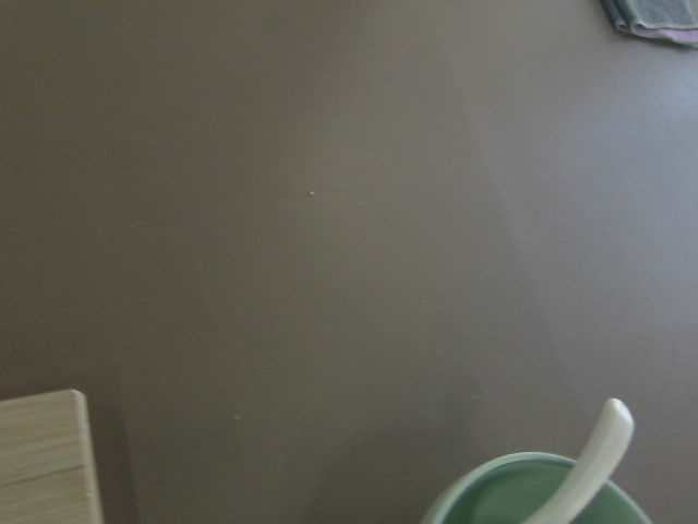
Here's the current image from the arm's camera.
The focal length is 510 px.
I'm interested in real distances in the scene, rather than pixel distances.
How far is the spot at [131, 294] away from the spot at [538, 257]? Round it. Tell me briefly. Straight line: 10 inches.
How far is the spot at [165, 263] away from the spot at [538, 99]? Round it. Tell me briefly. Straight line: 13 inches.
How far is the spot at [182, 454] away from the spot at [581, 406]? Round it. Tell me briefly. Straight line: 9 inches.
farther from camera: the spot at [538, 99] than the spot at [285, 204]? (Y/N) Y
Please report the distance between the lens and the spot at [581, 406]. Round it. Tell me briefly. Looks like 13 inches.
I'd like the distance from the camera to the spot at [131, 294]. Round it. Tell me briefly. About 10 inches.
